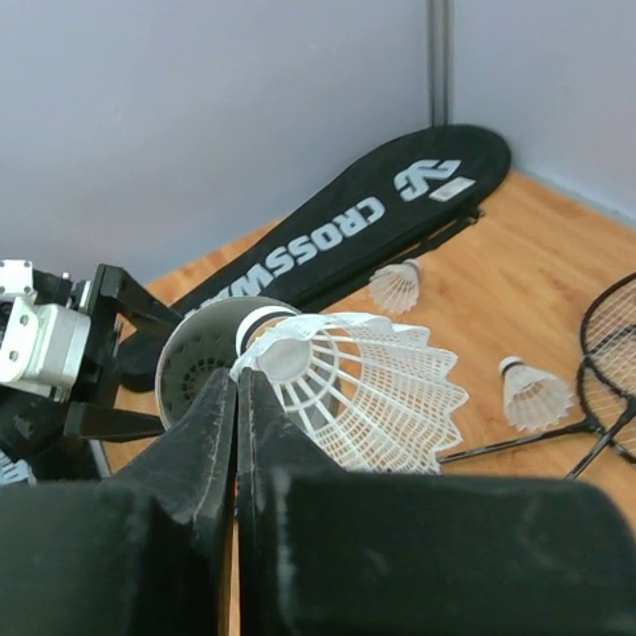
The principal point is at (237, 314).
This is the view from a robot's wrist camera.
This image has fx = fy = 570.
**Question:** What would the coordinates of the shuttlecock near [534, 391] be in the camera's reference frame (x right, y down, z forward), in mm?
**Answer:** (286, 74, 546)

